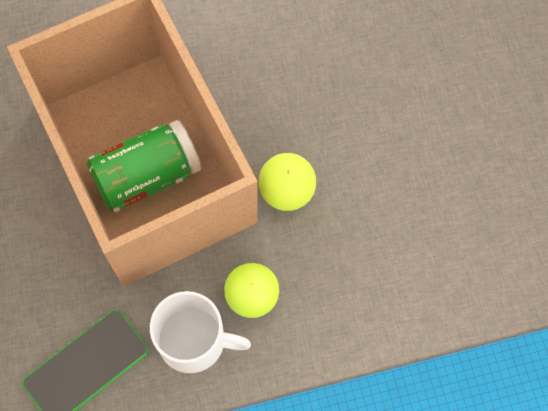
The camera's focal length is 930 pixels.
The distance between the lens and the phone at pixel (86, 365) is 1.2 m.
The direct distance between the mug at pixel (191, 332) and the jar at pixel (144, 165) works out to 0.2 m.
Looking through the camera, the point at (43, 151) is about 1.3 m away.
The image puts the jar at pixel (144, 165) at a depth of 1.2 m.
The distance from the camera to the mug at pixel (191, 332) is 1.2 m.
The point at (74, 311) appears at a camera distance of 1.2 m.
